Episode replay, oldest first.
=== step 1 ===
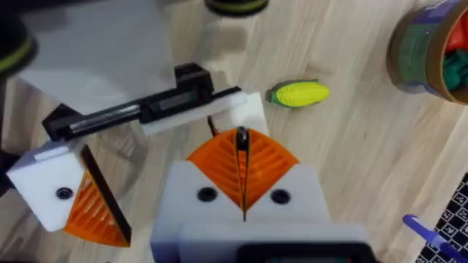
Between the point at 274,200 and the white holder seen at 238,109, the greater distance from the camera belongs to the white holder seen at 238,109.
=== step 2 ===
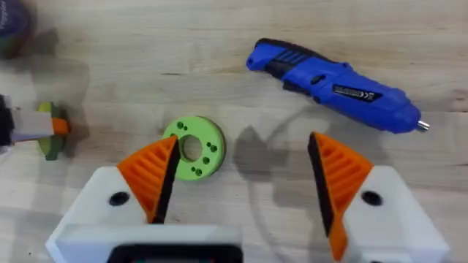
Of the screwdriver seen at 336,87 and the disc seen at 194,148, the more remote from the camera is the disc.
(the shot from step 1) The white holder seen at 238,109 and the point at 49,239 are 0.372 m apart.
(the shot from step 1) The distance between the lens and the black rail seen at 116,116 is 0.165 m.
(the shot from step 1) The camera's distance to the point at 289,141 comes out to 0.420 m.
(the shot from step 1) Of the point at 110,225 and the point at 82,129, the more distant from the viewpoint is the point at 110,225.
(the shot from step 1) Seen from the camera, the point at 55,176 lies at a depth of 0.177 m.
